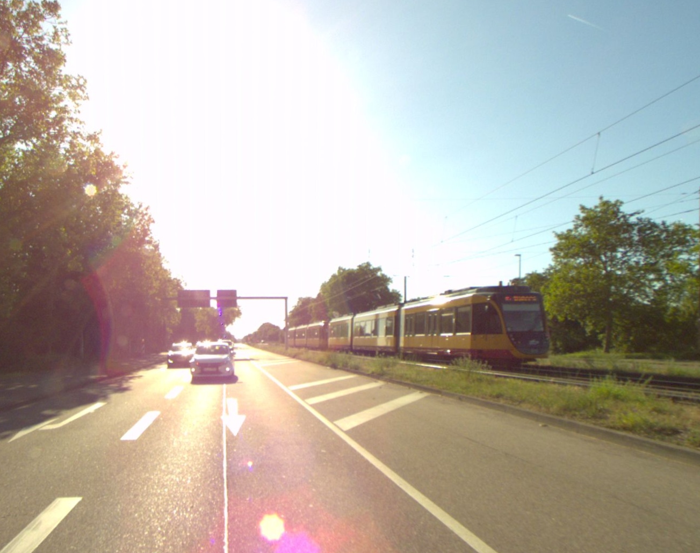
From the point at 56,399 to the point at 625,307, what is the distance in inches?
1700

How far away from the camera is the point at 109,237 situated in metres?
24.0

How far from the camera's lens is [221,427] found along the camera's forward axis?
339 inches

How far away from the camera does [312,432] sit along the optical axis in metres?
8.46

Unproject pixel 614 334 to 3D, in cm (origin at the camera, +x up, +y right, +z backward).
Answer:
(-556, 2189, -4959)

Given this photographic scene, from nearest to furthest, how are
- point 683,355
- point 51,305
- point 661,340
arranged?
point 51,305 < point 683,355 < point 661,340

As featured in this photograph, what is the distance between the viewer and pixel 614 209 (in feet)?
156

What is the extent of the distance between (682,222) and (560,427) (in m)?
45.2

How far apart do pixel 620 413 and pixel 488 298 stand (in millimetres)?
13874

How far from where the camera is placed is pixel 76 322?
82.8 ft

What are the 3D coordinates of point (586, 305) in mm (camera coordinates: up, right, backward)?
(-3046, 19616, -49757)

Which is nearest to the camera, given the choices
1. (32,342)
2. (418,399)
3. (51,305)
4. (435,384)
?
(418,399)

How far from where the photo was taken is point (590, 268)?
45.6 metres

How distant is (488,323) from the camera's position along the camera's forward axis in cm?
2319

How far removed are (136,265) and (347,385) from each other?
68.0ft

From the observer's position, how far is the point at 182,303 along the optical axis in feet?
168

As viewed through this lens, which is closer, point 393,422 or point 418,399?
point 393,422

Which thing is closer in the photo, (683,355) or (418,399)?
(418,399)

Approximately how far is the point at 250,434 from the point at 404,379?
885 cm

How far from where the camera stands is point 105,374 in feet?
67.2

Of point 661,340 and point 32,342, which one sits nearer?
point 32,342

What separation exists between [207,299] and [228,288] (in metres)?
2.80

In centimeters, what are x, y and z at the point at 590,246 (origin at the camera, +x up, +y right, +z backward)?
(195, 1812, -4615)
